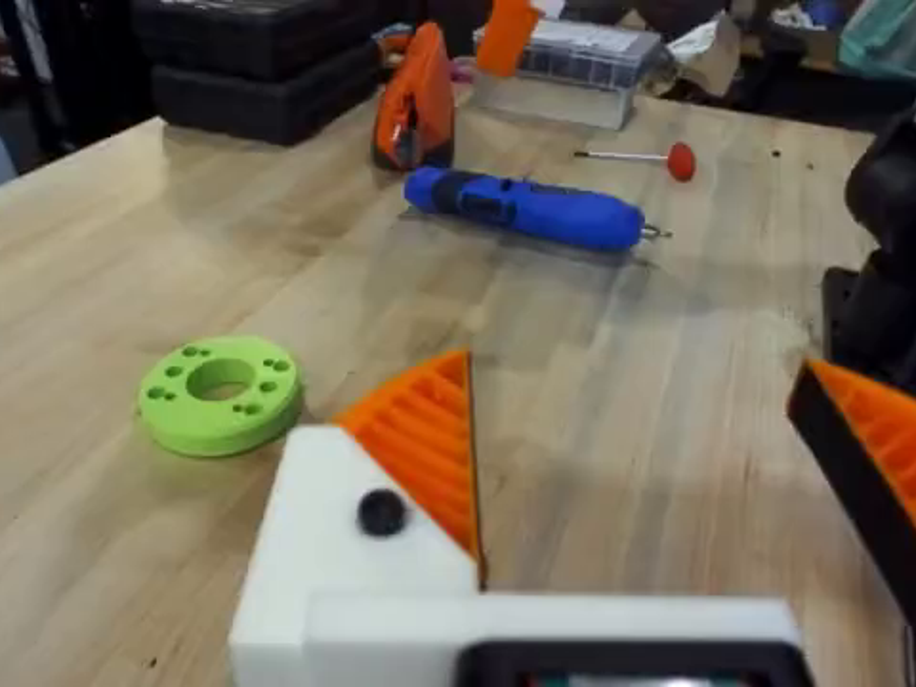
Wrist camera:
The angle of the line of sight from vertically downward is 53 deg.
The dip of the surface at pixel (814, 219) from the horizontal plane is 0 deg.
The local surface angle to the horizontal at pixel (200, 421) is 6 deg.
